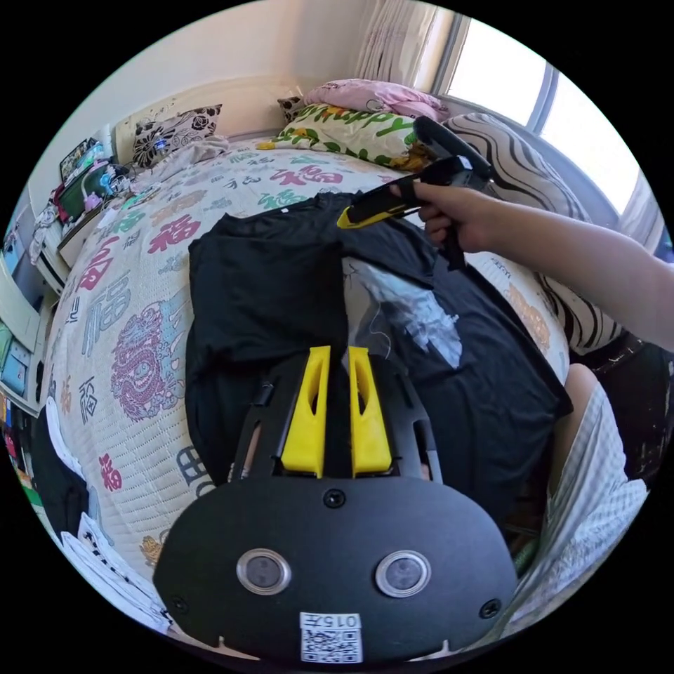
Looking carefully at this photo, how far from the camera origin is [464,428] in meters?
0.216

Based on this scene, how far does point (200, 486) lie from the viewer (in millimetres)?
153

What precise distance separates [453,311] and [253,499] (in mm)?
351

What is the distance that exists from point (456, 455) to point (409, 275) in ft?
0.913

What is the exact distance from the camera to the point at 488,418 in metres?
0.224

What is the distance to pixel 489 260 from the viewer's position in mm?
444

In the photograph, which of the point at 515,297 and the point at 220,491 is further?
the point at 515,297

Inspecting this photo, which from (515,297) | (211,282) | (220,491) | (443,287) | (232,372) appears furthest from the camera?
(515,297)

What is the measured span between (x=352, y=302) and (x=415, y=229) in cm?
27.4

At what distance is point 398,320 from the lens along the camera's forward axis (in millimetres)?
267

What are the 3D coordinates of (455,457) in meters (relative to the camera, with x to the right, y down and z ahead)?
(0.143, 0.141, 0.198)

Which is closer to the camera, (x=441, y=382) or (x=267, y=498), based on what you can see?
(x=267, y=498)

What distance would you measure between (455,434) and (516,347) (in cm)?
22.7

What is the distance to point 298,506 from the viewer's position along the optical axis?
1.70 inches

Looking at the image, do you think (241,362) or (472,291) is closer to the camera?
(241,362)

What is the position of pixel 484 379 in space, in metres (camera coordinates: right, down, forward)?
(0.217, 0.053, 0.250)

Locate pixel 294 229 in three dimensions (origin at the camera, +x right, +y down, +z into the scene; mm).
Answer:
(-87, -216, 332)

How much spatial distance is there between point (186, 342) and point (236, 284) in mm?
110

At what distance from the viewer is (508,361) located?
0.269 metres

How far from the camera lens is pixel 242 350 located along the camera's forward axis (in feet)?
0.706

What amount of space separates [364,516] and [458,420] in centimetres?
23.8

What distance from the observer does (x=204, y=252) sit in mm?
268

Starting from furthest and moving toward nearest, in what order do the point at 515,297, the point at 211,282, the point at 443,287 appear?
the point at 515,297 > the point at 443,287 > the point at 211,282
